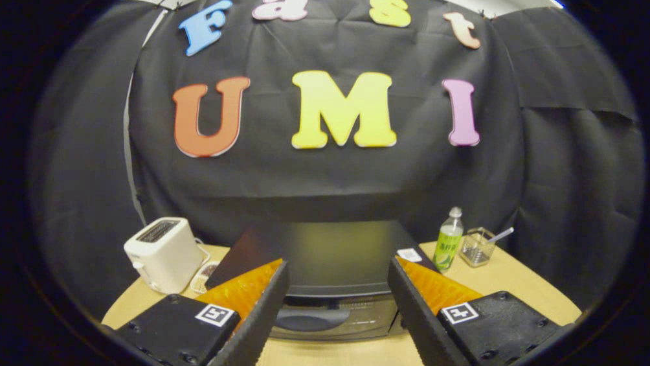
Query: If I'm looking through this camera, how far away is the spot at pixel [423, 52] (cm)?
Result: 62.5
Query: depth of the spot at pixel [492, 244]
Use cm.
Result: 41.9
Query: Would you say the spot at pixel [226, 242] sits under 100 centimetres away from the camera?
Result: yes
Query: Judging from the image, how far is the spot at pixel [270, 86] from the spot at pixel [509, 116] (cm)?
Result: 106.8
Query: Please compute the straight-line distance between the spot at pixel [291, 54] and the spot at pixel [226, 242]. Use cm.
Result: 85.3
